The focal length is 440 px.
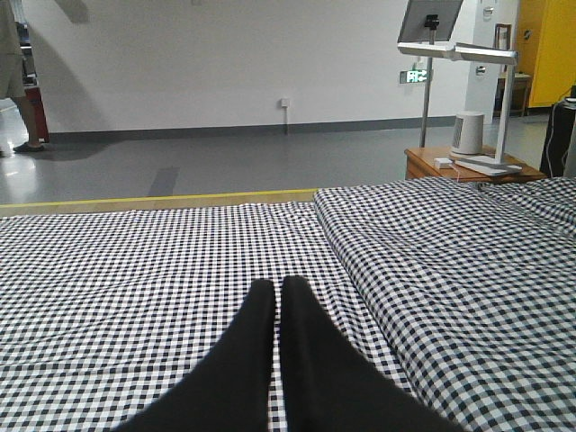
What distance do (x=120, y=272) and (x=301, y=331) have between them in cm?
107.2

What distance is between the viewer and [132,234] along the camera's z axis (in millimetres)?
1274

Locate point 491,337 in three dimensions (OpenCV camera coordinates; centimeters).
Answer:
(33.5, 22.0, 70.5)

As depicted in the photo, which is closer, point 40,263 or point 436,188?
point 40,263

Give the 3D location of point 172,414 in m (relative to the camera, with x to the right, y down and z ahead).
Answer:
(-0.014, 0.030, 0.062)

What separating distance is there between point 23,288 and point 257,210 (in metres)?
0.660

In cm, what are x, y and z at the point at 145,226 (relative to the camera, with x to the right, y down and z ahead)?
(-39.0, 8.6, 131.8)

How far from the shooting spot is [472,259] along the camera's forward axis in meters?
0.940

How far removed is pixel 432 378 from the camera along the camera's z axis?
0.658 metres

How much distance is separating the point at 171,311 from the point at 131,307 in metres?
0.089

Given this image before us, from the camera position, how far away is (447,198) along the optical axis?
1.246 m

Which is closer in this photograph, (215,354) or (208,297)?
(215,354)

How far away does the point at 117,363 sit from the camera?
78.7 cm

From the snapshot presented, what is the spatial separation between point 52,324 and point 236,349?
955 mm

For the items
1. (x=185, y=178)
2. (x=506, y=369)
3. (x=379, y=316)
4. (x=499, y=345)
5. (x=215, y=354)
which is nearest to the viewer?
(x=215, y=354)

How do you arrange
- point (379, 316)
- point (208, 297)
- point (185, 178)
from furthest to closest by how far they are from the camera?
1. point (185, 178)
2. point (208, 297)
3. point (379, 316)

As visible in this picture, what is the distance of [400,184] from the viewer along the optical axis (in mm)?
1404

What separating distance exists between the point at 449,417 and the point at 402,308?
22.1cm

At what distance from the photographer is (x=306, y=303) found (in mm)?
100

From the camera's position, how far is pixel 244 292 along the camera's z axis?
977 millimetres

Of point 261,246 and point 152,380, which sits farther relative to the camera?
point 261,246

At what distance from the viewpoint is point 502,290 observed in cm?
82.1
